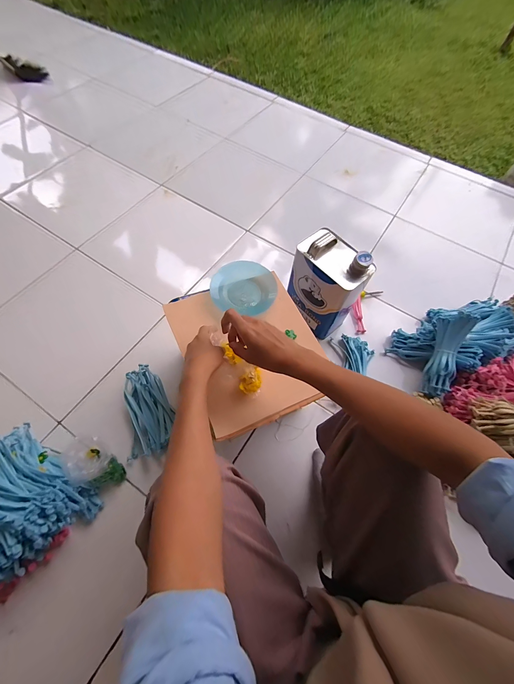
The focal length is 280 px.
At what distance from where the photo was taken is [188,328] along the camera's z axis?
52.7 cm

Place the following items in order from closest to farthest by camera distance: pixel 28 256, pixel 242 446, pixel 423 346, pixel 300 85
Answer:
pixel 242 446, pixel 423 346, pixel 28 256, pixel 300 85

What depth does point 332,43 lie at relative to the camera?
1979 millimetres

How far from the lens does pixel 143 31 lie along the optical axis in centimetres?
191.1

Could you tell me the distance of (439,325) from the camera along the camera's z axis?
70.1cm

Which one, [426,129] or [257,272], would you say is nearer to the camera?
[257,272]

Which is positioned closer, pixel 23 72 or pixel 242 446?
pixel 242 446

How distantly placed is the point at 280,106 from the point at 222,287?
4.154 feet

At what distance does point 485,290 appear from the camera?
101.6 centimetres

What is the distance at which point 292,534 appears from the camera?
597 mm

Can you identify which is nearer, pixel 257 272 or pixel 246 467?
pixel 257 272

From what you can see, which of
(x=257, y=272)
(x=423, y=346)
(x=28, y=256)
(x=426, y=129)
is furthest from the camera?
(x=426, y=129)

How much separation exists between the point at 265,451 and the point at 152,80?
6.809 ft

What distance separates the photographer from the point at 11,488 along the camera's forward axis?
510 mm

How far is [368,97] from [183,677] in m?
2.502

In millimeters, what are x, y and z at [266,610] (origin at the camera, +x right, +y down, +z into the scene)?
(11, 305, 320)

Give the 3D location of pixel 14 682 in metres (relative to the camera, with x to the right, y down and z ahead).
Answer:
(-0.419, 0.590, 0.486)

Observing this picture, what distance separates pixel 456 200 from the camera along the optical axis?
116.9 cm

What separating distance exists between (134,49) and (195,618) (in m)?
2.294

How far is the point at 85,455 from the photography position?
62.1 centimetres

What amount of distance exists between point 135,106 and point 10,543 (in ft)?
6.616

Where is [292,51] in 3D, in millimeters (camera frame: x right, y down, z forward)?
(242, -1964, 1902)

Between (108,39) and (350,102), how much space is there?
4.641ft
